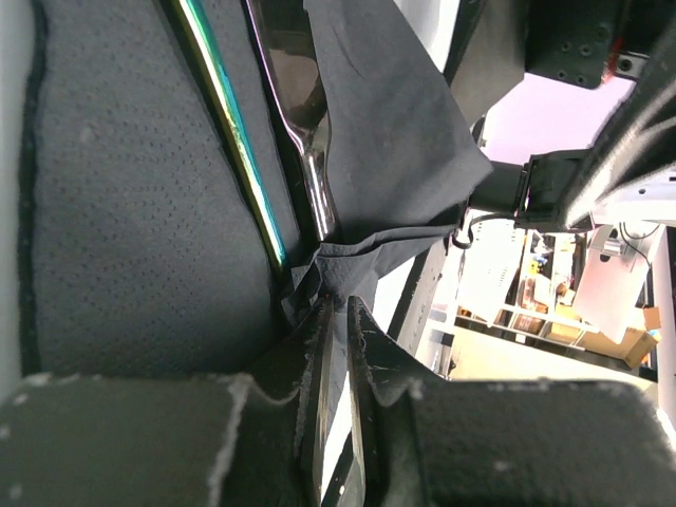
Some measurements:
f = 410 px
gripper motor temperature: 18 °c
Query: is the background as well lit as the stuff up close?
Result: no, the background is brighter
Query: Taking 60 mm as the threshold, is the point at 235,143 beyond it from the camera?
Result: Yes
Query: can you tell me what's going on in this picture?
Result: a gripper with dark fingers is pinching a piece of dark cloth next to shiny metal utensils, with a cluttered room in the background.
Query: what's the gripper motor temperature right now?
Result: 18 °c
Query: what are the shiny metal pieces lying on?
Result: they're lying on a dark, textured surface.
